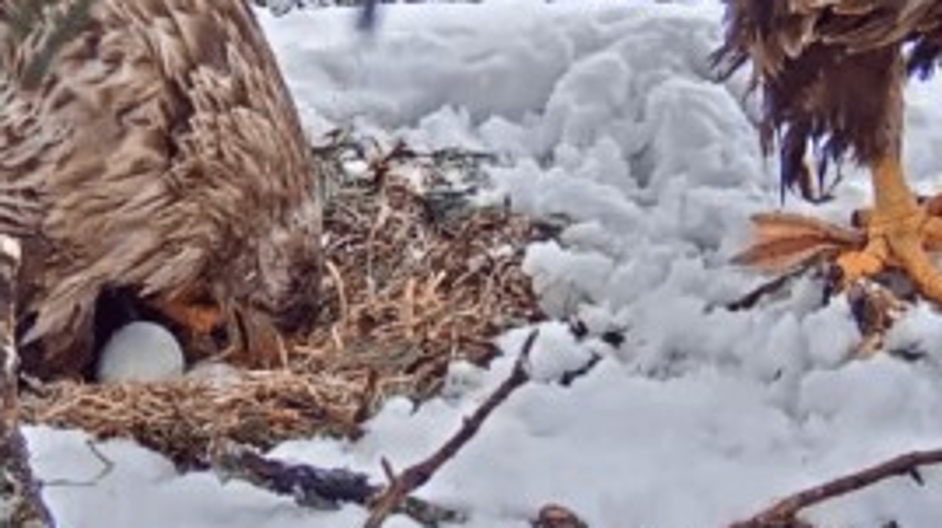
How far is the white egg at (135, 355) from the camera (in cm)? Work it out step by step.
Edge pixels: (97, 361), (186, 361)
True size ≈ 16.1 cm
Size in the image = 186 - 97 = 89 px
Focal length ≈ 1890 px
Depth = focal length · true size / size in the image = 1890 · 16.1 / 89 = 341.9 cm
